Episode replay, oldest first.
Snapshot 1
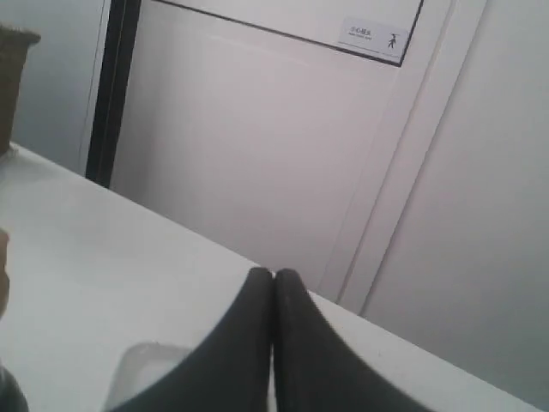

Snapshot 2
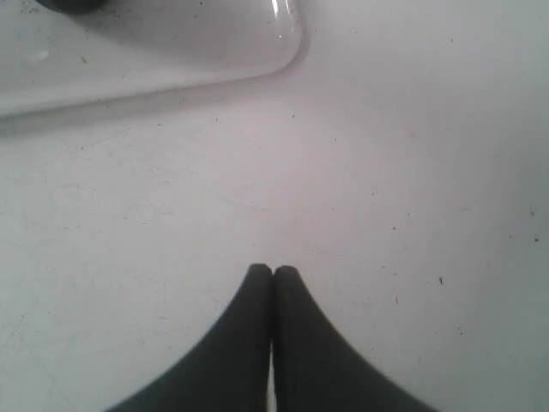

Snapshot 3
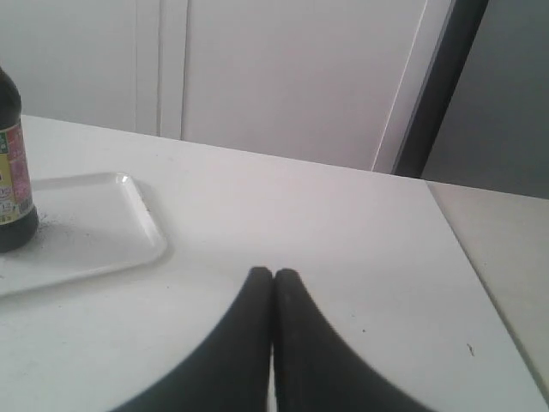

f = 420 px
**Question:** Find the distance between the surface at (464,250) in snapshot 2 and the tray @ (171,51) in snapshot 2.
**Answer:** Just about 0.253 m.

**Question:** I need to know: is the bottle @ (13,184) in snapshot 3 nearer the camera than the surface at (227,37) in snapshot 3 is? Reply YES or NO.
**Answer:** YES

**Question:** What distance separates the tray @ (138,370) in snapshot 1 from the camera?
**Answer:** The tray @ (138,370) in snapshot 1 sits about 0.422 m away.

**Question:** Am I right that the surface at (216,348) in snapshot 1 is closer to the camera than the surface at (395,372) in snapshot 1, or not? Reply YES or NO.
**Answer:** YES

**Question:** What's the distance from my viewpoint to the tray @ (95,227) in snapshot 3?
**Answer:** 0.489 m.

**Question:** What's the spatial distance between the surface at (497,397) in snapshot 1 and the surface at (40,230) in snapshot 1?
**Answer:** Best guess: 0.659 m.

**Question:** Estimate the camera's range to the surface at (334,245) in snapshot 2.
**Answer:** The depth is 0.297 m.

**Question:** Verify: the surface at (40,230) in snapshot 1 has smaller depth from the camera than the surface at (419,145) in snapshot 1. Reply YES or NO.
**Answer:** YES

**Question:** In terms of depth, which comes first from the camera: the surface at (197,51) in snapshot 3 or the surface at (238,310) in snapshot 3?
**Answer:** The closer one is the surface at (238,310) in snapshot 3.

